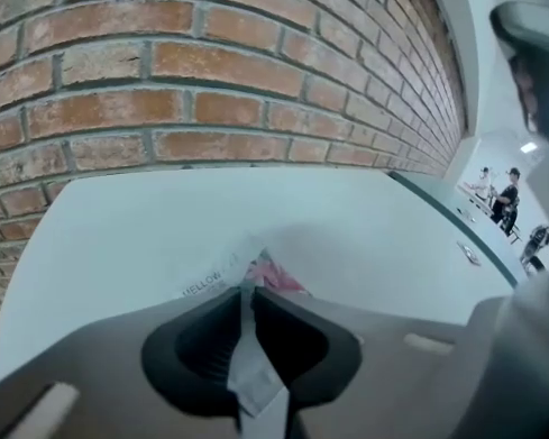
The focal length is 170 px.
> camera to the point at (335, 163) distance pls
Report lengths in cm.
Roughly 41.2 cm from the viewpoint.
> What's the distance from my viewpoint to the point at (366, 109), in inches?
The depth is 13.7 in.
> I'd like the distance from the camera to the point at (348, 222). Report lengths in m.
Maybe 0.229 m.
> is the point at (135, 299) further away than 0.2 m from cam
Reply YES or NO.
NO.
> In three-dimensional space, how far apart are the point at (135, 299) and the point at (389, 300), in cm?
Around 20.7 cm, point to point.
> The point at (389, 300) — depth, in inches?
Roughly 5.6 in from the viewpoint.
